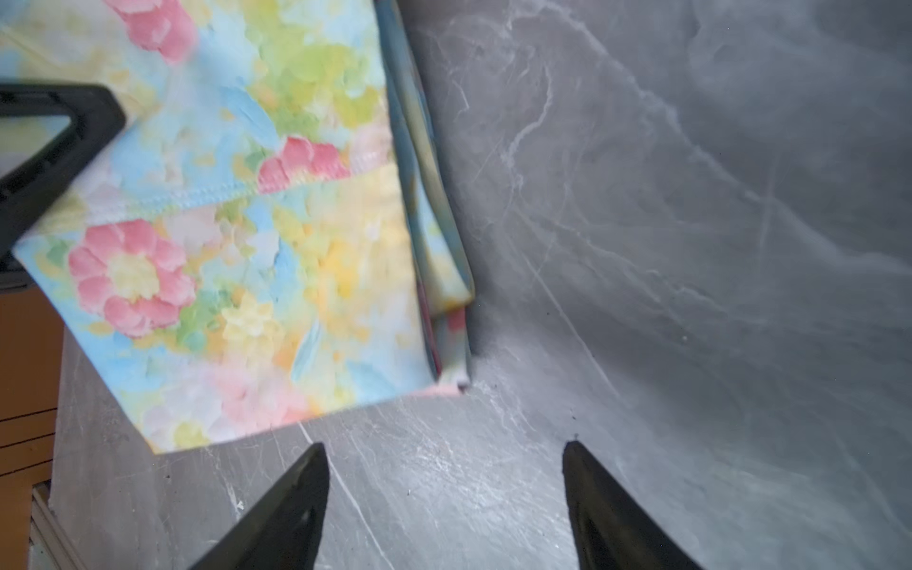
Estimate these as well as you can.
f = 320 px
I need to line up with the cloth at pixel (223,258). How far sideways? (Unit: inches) From here, 4.1 inches left.
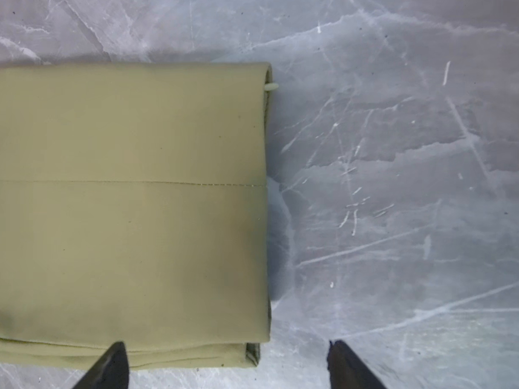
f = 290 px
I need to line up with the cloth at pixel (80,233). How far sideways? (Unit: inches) From here, 4.0 inches left.
